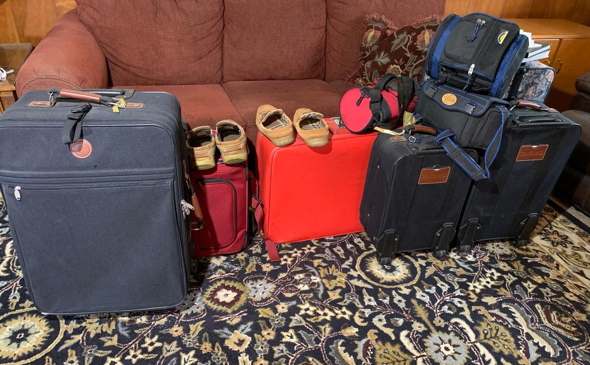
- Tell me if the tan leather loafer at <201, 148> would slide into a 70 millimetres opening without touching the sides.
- no
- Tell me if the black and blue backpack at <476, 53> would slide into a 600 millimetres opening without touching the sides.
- yes
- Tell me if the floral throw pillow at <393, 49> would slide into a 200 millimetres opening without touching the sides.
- no
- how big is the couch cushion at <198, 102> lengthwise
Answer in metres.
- 0.569 metres
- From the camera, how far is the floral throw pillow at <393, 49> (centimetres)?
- 262.4 centimetres
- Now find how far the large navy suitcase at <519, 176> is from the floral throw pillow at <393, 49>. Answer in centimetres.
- 84.0 centimetres
